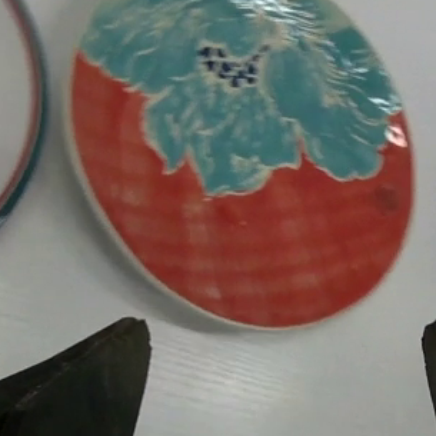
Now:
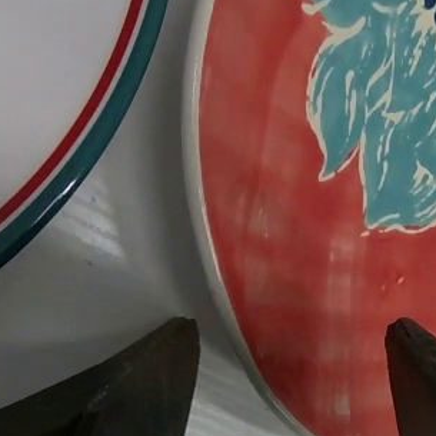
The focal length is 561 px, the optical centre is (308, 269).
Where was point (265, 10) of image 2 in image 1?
[103, 96]
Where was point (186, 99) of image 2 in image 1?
[69, 143]
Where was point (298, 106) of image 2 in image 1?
[138, 138]
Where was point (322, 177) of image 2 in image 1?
[167, 172]
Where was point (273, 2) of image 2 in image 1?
[107, 91]
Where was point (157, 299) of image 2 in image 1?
[92, 255]
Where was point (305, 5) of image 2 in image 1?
[127, 88]
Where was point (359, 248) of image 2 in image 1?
[206, 207]
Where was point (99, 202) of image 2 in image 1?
[47, 209]
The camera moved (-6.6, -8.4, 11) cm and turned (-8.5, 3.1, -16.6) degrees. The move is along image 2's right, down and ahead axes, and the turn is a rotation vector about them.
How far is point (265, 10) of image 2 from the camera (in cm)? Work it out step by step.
Same point in image 1: (103, 96)
Lens distortion: small
Without the rotation = (103, 96) rotated by (8.5, -3.1, 16.6) degrees = (129, -66)
Shift in x = 129 − 265 = -136 px
Pixels from centre = 129 − 308 = -179 px
Depth = (focal length × move right − pixels from centre × move ahead) ÷ shift = (561 × (-6.6) − (-179) × 11) ÷ (-136) = (-3702.6 − (-1969)) ÷ (-136) = -1733.6 ÷ (-136) = 12.7 cm
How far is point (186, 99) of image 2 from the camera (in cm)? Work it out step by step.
Same point in image 1: (69, 143)
Lens distortion: small
Without the rotation = (69, 143) rotated by (8.5, -3.1, 16.6) degrees = (81, -26)
Shift in y = -26 − 99 = -125 px
Pixels from centre = -26 − 269 = -295 px
Depth = (focal length × move down − pixels from centre × move ahead) ÷ shift = (561 × (-8.4) − (-295) × 11) ÷ (-125) = (-4712.4 − (-3245)) ÷ (-125) = -1467.4 ÷ (-125) = 11.7 cm
